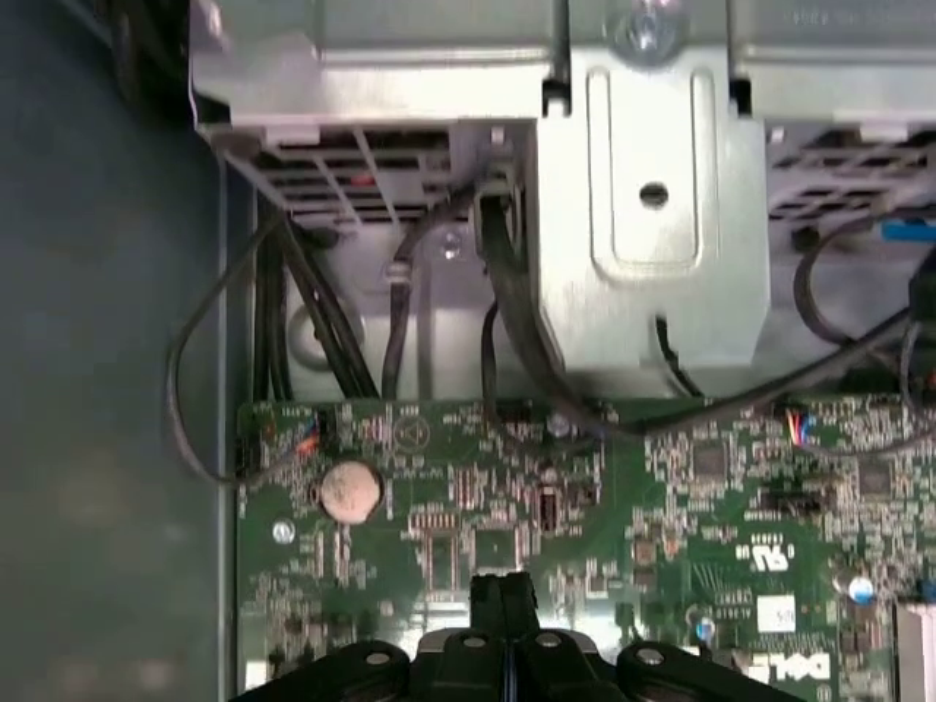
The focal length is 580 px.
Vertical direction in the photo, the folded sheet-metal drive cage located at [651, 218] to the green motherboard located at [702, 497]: down.
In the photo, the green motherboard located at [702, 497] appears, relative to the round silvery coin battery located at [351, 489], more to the right.
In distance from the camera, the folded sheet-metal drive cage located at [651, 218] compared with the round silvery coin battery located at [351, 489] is closer.
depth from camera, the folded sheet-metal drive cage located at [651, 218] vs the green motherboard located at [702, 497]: closer
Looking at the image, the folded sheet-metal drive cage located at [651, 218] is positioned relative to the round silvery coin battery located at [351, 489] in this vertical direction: up.
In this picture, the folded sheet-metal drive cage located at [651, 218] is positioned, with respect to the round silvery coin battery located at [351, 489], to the right.
